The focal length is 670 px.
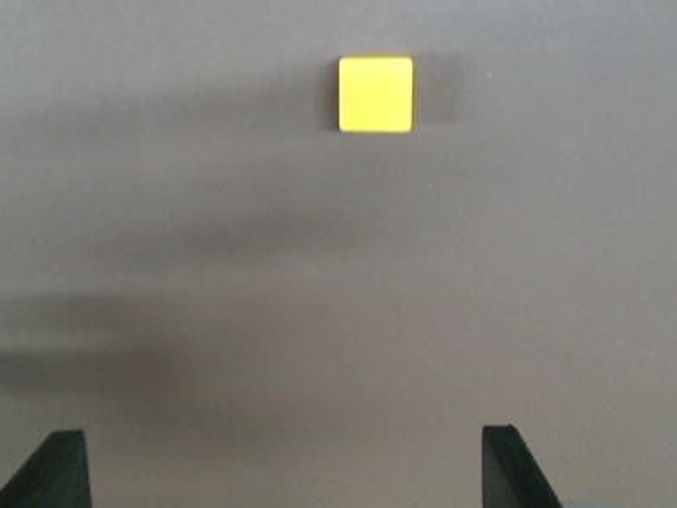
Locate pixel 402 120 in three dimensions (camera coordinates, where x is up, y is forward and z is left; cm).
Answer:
(9.3, 46.2, -4.5)

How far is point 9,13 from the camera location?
496 millimetres

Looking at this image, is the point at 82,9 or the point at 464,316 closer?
the point at 82,9

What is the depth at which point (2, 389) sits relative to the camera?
24.19 inches

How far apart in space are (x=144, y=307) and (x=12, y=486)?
45.5 cm

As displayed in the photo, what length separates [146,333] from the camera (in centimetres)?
58.4

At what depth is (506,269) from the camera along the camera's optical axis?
542 mm

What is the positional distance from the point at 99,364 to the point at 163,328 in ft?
0.235

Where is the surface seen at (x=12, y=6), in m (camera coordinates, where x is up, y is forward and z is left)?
(0.190, 0.494, 0.250)

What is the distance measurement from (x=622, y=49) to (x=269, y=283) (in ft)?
1.070

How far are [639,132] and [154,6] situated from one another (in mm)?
377

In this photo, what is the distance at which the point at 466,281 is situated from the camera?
1.797 feet

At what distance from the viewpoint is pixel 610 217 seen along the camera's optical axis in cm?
52.2

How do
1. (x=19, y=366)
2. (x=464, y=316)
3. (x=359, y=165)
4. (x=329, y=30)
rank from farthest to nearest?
(x=19, y=366) → (x=464, y=316) → (x=359, y=165) → (x=329, y=30)

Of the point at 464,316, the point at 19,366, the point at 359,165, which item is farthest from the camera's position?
the point at 19,366

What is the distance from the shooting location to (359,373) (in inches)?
22.96

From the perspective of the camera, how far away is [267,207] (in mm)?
537

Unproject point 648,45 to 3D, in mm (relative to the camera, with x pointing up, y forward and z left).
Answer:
(151, 475, -225)

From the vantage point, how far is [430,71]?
19.37 inches

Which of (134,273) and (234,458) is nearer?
(134,273)

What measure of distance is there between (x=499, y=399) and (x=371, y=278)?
6.06 inches

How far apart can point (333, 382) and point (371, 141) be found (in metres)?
0.212

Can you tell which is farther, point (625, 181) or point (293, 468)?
point (293, 468)
